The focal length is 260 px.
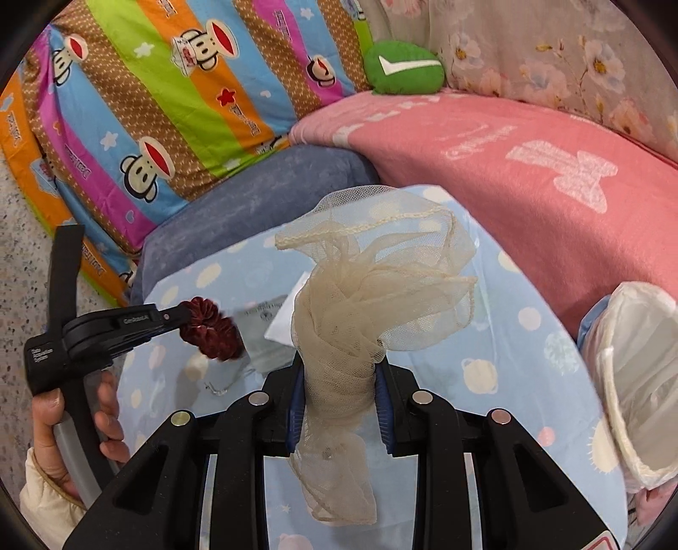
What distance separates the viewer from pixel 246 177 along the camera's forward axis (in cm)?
82.4

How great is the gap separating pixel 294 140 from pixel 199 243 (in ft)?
1.945

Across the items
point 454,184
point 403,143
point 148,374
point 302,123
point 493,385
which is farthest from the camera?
point 302,123

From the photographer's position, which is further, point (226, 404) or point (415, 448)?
point (226, 404)

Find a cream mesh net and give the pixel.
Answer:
[360, 296]

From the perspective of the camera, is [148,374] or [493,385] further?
[148,374]

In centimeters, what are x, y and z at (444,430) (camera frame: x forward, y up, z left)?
(6.2, -4.1, -2.9)

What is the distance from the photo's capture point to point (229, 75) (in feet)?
1.985

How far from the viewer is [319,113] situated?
34.23 inches

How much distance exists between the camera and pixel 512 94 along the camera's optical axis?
651mm

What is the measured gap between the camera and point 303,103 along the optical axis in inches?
33.01

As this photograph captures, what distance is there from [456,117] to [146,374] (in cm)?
92.5

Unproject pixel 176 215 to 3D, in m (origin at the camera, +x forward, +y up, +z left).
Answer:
(0.779, 0.243, 0.580)

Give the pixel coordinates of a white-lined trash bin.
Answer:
[636,381]

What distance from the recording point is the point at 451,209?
38.6 centimetres

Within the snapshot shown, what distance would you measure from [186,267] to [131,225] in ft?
1.509

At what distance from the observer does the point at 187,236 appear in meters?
0.602

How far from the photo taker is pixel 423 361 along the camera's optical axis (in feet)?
0.788

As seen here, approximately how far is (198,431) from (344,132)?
0.797m
